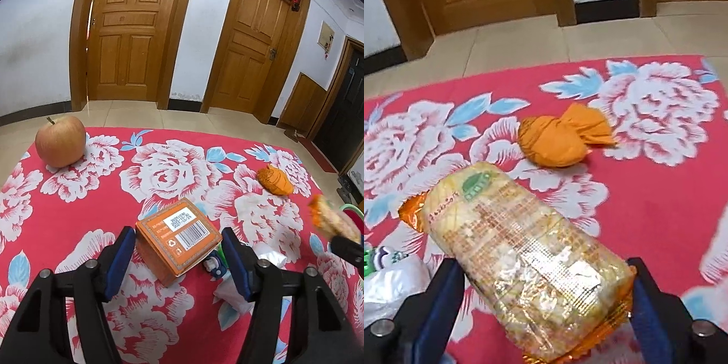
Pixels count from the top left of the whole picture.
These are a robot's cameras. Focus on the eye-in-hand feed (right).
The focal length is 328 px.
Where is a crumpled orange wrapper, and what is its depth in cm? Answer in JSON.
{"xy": [561, 142], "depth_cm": 21.3}
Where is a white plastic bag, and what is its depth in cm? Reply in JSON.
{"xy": [374, 291], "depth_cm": 15.5}
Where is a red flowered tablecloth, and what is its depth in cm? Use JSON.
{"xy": [673, 195], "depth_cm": 19.4}
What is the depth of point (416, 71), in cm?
162.6
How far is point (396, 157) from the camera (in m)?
0.272
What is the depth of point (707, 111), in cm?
23.7
